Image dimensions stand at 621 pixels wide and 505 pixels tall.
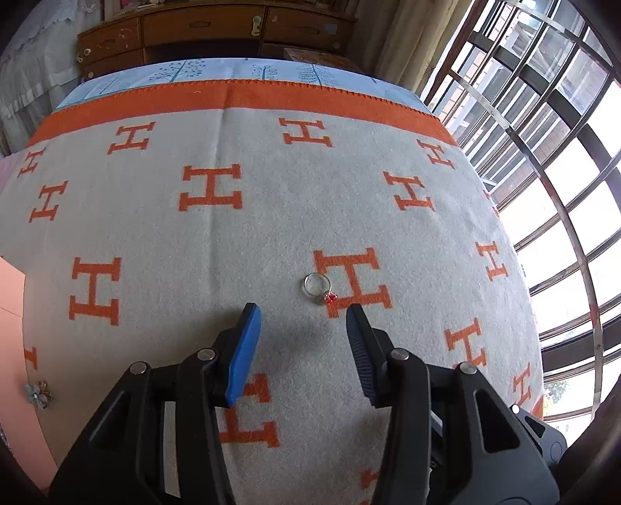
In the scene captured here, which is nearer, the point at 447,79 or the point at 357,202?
the point at 357,202

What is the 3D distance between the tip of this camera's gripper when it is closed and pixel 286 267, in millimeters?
27

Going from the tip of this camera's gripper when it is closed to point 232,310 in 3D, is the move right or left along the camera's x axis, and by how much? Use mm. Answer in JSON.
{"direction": "left", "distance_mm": 40}

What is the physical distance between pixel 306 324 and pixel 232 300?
1.75 inches

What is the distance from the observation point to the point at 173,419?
86 mm

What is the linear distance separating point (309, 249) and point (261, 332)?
0.198ft

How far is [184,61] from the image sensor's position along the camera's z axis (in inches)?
10.49

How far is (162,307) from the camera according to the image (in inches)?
4.54

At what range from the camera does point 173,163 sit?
0.535 ft

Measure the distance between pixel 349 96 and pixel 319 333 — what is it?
0.297 meters

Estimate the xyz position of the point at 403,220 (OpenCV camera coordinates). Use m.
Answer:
(0.082, -0.019, 0.186)

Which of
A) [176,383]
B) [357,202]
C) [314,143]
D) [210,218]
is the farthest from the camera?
[314,143]

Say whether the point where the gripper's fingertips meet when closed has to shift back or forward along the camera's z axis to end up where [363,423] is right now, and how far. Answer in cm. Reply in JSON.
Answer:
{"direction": "back", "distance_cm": 2.3}

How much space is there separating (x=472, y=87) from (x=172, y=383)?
2.871 feet

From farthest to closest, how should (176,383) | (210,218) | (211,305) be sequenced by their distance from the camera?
(210,218)
(211,305)
(176,383)

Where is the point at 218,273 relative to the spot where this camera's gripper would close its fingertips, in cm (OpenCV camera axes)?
(-5.0, -1.7, 0.2)

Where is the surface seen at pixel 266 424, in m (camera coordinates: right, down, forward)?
(-0.020, 0.096, 0.098)

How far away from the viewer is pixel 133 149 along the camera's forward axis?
0.531ft

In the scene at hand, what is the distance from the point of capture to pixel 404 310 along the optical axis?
0.483 feet

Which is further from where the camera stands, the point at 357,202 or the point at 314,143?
the point at 314,143

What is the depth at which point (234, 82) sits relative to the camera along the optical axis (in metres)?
0.240

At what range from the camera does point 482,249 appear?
19.8 cm

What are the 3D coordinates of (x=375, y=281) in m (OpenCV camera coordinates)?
(0.047, 0.026, 0.153)

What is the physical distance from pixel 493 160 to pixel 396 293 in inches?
24.16

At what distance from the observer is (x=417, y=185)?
0.701 feet

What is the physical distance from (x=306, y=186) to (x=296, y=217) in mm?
31
